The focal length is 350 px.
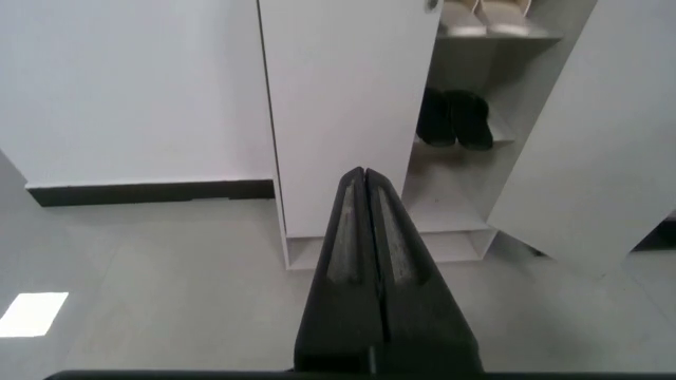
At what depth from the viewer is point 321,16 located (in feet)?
1.500

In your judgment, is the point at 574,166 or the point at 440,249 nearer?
the point at 574,166

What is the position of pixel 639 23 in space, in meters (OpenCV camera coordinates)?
(0.406, -0.231, 0.457)

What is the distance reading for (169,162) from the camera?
840 millimetres

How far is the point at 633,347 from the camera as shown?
0.719m

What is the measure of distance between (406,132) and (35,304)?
33.33 inches

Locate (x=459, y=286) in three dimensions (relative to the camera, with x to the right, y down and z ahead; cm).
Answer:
(28.2, 21.1, 79.1)

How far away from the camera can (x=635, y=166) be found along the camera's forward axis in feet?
1.810

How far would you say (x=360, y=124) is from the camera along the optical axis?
1.835ft

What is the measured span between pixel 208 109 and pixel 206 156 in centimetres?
13.6

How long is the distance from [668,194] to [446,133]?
36.6 centimetres

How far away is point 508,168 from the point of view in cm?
66.5

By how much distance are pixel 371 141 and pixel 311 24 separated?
0.206 metres

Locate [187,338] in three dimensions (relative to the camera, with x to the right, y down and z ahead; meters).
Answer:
(-0.307, 0.293, 0.696)

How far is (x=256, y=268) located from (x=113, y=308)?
0.308 metres

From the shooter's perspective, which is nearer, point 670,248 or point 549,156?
point 549,156

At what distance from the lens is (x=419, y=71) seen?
0.515 metres

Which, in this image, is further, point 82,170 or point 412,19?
point 82,170

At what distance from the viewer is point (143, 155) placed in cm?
82.2

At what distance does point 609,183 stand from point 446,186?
0.320m

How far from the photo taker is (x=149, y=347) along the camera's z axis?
68.0 centimetres
